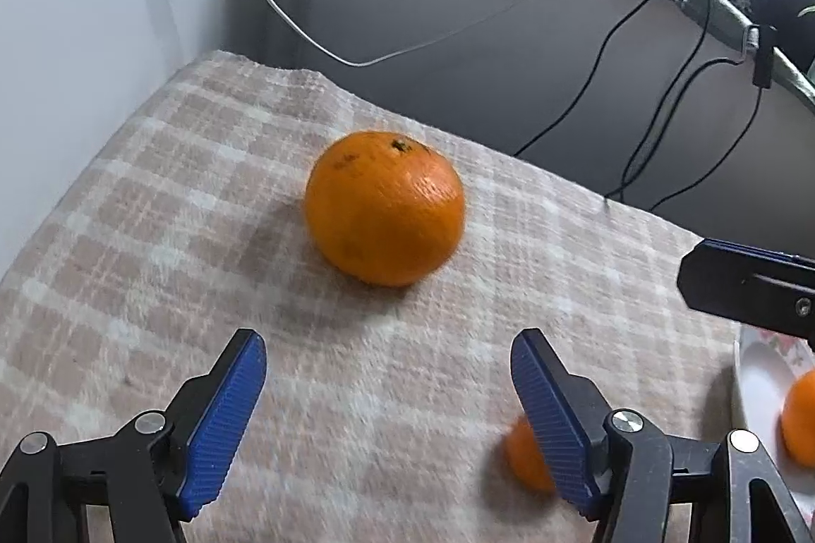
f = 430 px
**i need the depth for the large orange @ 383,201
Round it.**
roughly 17 cm

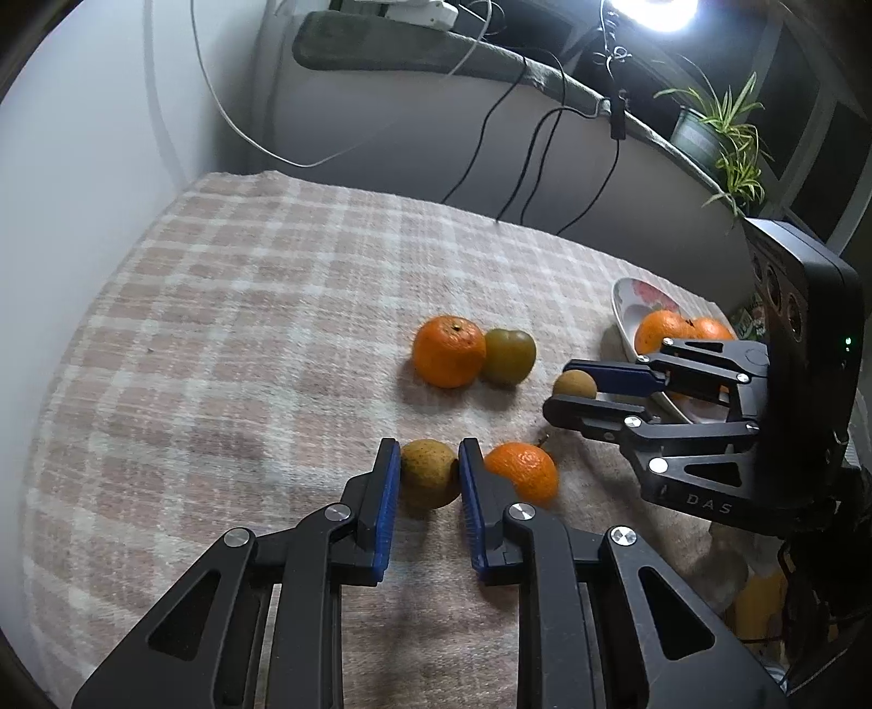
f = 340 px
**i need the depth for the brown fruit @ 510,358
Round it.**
roughly 18 cm

